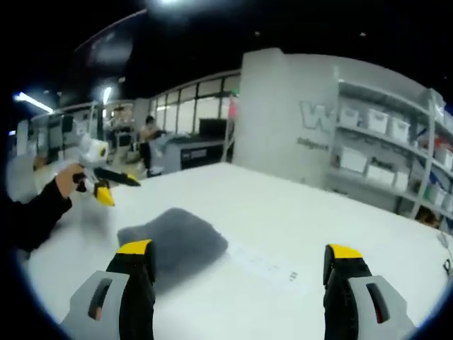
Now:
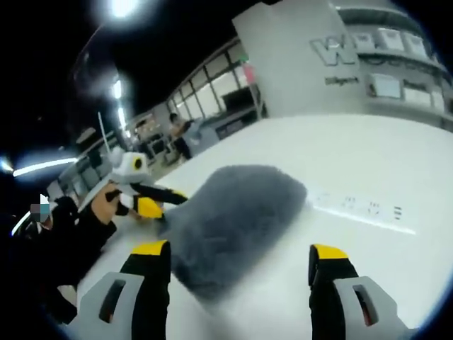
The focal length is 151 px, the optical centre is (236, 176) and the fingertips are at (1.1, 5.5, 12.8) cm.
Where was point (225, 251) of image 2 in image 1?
[163, 270]
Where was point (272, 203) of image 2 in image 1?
[201, 248]
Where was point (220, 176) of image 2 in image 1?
[172, 215]
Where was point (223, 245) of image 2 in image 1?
[164, 265]
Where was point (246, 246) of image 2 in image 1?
[174, 271]
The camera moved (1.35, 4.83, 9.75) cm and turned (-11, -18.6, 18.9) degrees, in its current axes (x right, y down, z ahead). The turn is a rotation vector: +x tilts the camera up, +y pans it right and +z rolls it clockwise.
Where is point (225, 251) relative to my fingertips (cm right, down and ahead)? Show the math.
In image 1: (163, 270)
Lens distortion: too large to triangulate
Estimated depth ≈ 13.5 cm
Right of the camera ≈ -1.0 cm
Down from the camera ≈ 7.4 cm
Offset = (right, down, depth) - fingertips = (-1.0, 7.4, 13.5) - (1.1, 5.5, 12.8) = (-2.1, 1.9, 0.7) cm
Between the fingers? no
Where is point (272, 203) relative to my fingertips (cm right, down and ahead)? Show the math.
In image 1: (201, 248)
Lens distortion: too large to triangulate
Estimated depth ≈ 16.4 cm
Right of the camera ≈ 4.1 cm
Down from the camera ≈ 3.0 cm
Offset = (right, down, depth) - fingertips = (4.1, 3.0, 16.4) - (1.1, 5.5, 12.8) = (3.0, -2.5, 3.6) cm
Between the fingers? no
